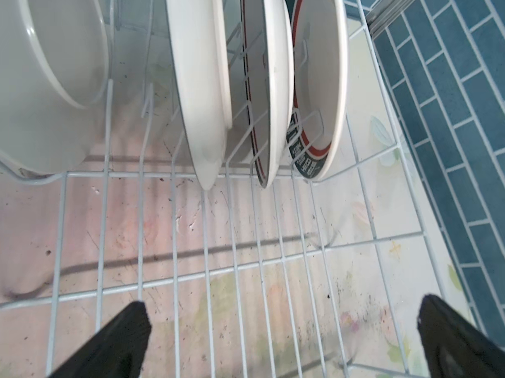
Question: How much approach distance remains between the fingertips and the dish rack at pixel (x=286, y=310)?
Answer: 12.3 cm

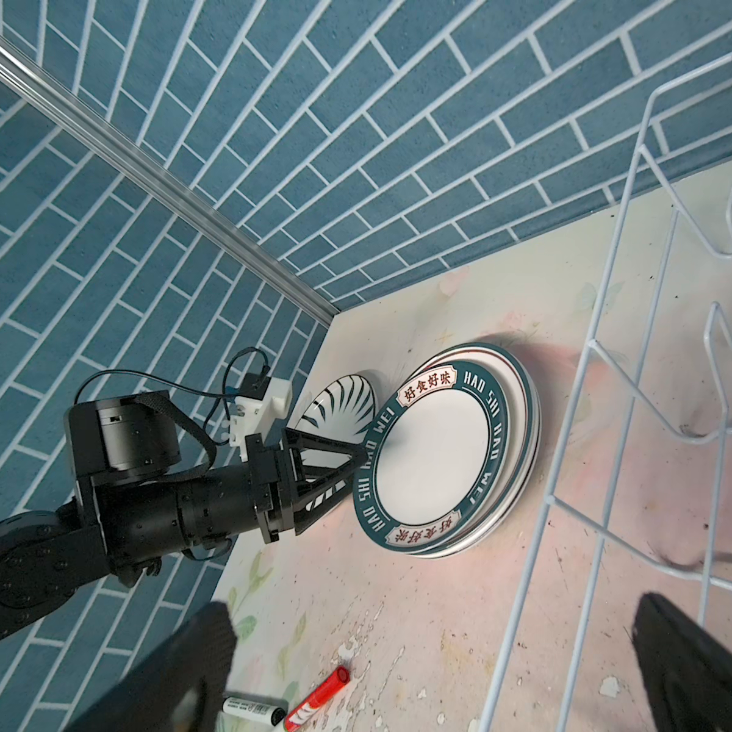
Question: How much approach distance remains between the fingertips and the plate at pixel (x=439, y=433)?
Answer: 29.6 cm

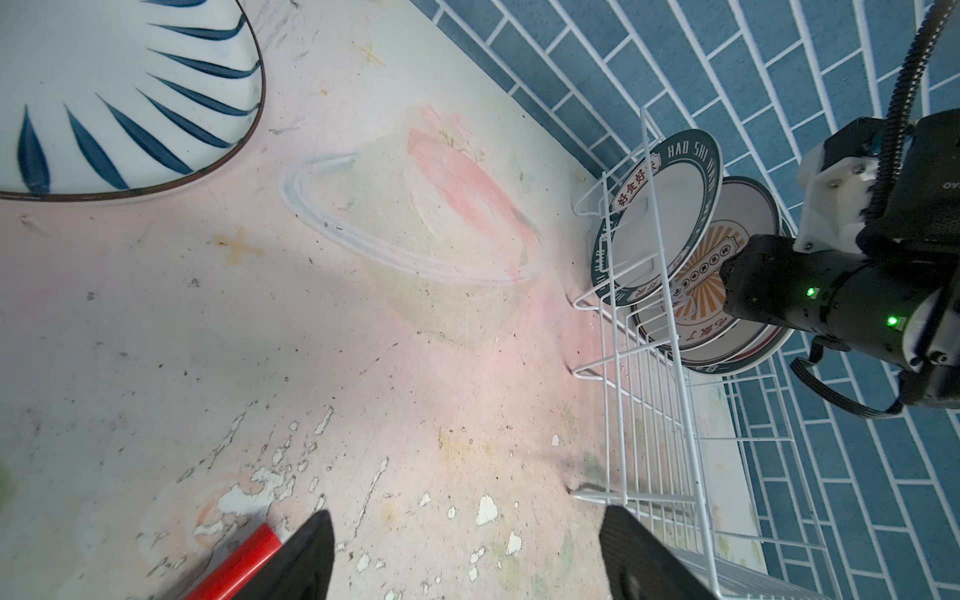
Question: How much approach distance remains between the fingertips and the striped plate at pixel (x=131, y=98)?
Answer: 15.5 cm

